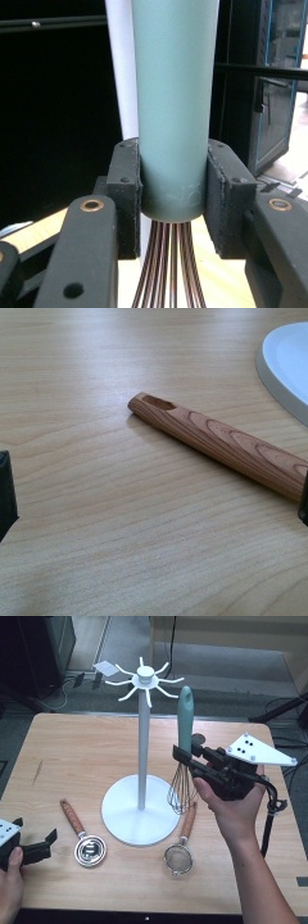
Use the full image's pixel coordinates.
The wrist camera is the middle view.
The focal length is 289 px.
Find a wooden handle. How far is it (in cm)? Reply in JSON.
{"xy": [218, 440], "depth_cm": 15.3}
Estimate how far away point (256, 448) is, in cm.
14.5
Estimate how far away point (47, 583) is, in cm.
11.1
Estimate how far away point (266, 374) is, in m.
0.223
